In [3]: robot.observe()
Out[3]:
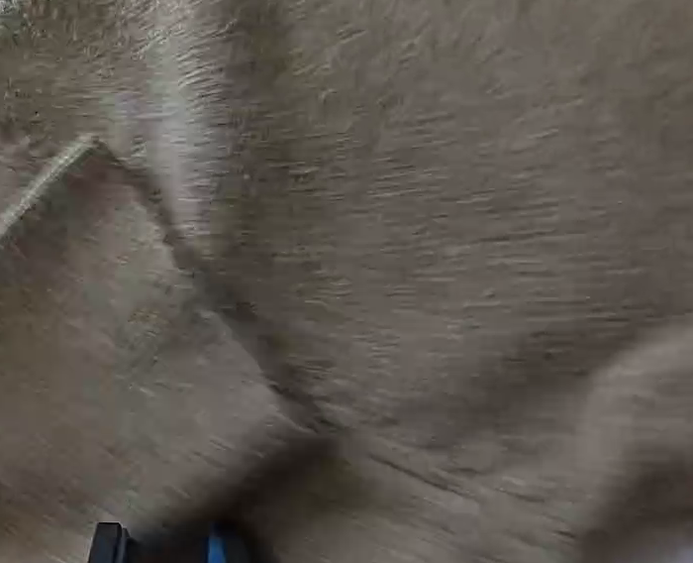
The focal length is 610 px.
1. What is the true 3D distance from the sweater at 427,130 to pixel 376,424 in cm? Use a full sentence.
The distance from the sweater at 427,130 to pixel 376,424 is 4.9 centimeters.
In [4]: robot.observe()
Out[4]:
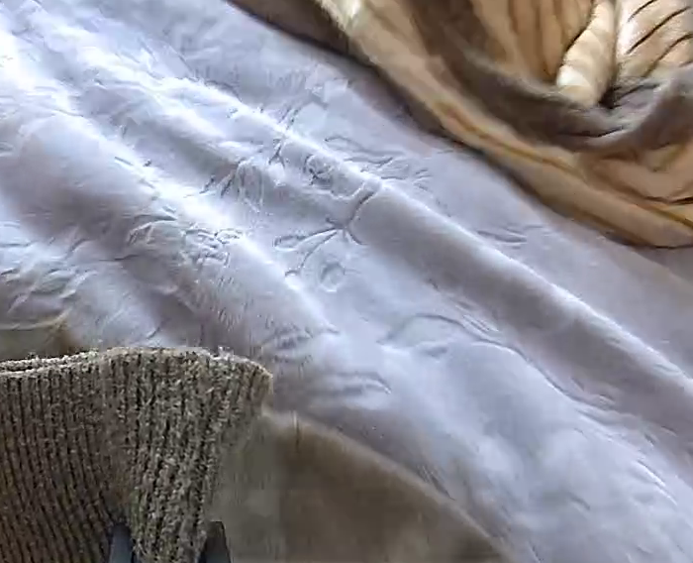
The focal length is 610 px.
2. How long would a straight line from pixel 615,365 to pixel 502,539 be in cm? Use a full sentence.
The segment joining pixel 615,365 and pixel 502,539 has a length of 9.8 centimeters.
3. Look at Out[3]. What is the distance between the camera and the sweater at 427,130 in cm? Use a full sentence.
The depth of the sweater at 427,130 is 10.1 centimeters.
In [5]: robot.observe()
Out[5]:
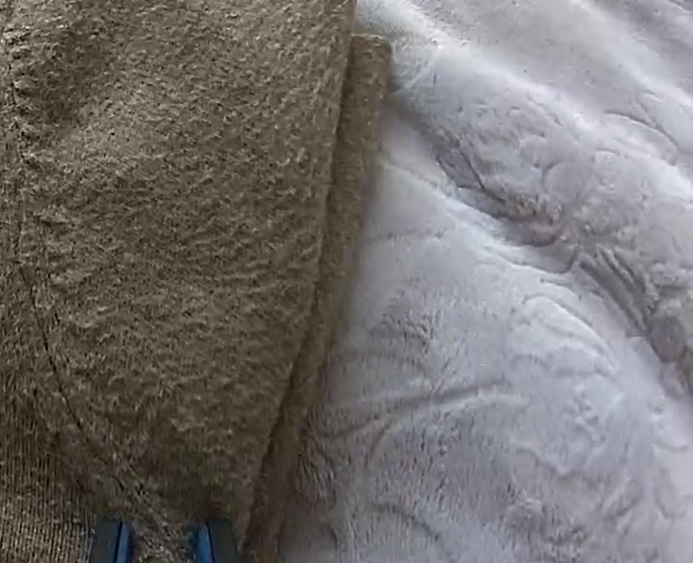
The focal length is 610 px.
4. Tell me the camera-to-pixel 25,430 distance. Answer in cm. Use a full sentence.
In this image, the depth of pixel 25,430 is roughly 9.3 centimeters.
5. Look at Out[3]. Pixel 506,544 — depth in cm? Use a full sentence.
From the lens, pixel 506,544 is about 8.9 centimeters away.
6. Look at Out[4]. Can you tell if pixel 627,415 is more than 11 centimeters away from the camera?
Yes.
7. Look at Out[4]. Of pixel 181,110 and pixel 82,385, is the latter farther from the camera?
No.
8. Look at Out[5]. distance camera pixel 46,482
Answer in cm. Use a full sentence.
In camera coordinates, pixel 46,482 has a depth of 9.3 centimeters.
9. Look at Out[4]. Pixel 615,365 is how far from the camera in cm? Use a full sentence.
Pixel 615,365 appears at a camera distance of 25.6 centimeters.
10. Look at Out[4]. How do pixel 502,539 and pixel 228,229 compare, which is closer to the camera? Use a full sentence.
Weighing pixel 502,539 against pixel 228,229 for camera distance, the nearer is pixel 502,539.
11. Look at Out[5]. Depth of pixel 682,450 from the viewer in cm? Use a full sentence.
The depth of pixel 682,450 is 13.2 centimeters.
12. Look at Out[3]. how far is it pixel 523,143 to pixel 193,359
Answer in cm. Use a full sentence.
The estimated distance from pixel 193,359 to pixel 523,143 is 7.0 centimeters.
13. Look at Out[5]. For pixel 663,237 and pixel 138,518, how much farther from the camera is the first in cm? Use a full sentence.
Depth-wise, pixel 663,237 exceeds pixel 138,518 by 5.5 centimeters.
